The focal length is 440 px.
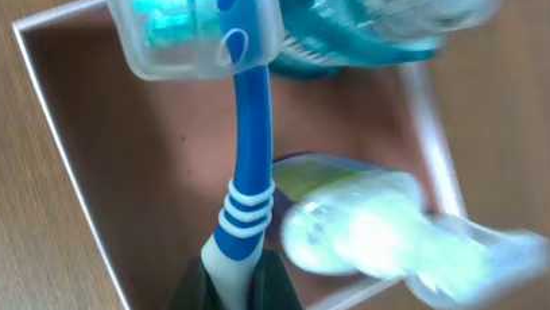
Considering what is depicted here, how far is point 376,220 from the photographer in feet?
0.69

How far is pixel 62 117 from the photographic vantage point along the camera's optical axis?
0.27 m

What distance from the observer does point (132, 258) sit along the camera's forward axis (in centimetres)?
29.4

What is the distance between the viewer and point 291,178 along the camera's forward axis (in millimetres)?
268

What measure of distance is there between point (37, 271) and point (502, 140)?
38.8 cm

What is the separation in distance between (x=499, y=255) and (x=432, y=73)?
22.4cm

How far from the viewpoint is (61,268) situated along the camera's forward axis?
27.8cm

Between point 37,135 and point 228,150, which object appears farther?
point 228,150

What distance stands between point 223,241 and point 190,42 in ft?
0.12

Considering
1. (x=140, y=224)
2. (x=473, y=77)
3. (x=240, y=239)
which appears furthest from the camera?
(x=473, y=77)

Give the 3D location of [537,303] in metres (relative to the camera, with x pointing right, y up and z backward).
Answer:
(0.235, -0.134, -0.443)

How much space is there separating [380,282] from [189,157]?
14.4 cm

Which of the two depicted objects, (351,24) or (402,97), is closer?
(351,24)

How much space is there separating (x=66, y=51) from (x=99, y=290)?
16.1cm

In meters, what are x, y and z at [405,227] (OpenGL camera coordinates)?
(0.056, -0.031, -0.203)

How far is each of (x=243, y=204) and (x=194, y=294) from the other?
0.02 m

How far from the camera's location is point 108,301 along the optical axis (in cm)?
29.3

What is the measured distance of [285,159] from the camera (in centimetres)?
31.4

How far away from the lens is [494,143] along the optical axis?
40.7cm

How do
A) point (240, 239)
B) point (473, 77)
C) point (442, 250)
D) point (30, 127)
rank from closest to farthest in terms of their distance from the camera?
point (240, 239), point (442, 250), point (30, 127), point (473, 77)

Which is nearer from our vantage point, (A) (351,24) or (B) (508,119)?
(A) (351,24)

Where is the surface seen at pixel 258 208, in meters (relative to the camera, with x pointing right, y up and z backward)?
(-0.003, -0.010, -0.084)

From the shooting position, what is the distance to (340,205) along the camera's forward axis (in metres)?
0.23
